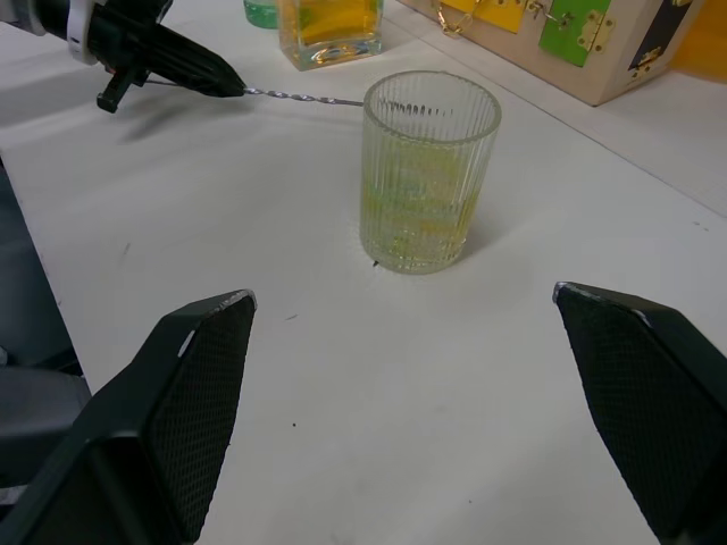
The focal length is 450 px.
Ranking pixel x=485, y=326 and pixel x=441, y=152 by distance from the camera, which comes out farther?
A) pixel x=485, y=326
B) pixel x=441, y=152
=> A
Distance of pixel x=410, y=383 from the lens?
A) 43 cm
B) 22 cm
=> B
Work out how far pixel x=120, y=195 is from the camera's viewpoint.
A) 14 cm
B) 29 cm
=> B
